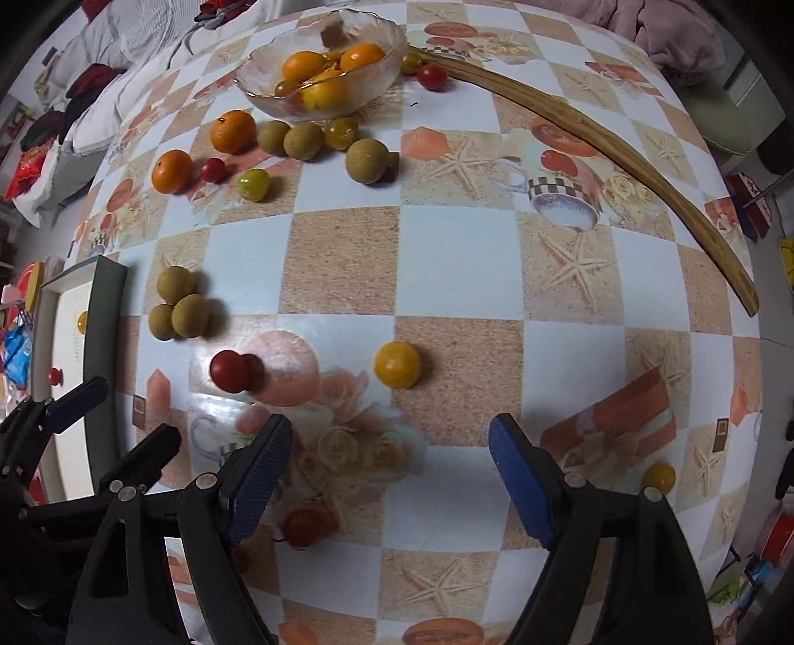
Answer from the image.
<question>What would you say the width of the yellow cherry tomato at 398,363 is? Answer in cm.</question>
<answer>Edge to edge, the yellow cherry tomato at 398,363 spans 2.2 cm.</answer>
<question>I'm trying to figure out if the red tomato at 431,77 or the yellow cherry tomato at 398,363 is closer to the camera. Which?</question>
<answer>For the red tomato at 431,77 versus the yellow cherry tomato at 398,363, closer to the camera is the yellow cherry tomato.</answer>
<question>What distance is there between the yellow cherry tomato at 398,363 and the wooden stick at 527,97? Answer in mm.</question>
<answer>As the crow flies, the yellow cherry tomato at 398,363 to the wooden stick at 527,97 is 212 mm.</answer>
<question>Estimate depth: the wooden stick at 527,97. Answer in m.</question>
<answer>The range from the camera to the wooden stick at 527,97 is 0.154 m.</answer>
